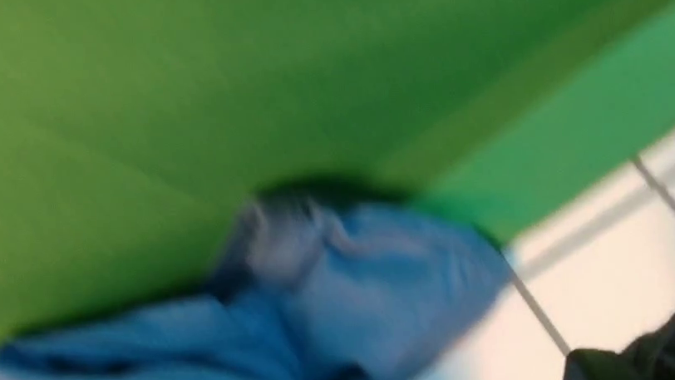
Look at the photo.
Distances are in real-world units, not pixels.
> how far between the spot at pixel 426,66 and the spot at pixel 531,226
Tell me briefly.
Estimated: 2.5 inches.
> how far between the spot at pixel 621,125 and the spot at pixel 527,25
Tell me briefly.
Estimated: 1.7 inches.
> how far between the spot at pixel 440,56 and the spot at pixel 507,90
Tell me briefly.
Estimated: 1.2 inches.
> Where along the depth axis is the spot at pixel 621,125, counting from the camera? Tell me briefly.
The spot at pixel 621,125 sits about 8.7 inches away.
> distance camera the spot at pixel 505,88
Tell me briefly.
The depth is 8.9 inches.
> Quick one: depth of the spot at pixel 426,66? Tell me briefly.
It's about 8.1 inches away.
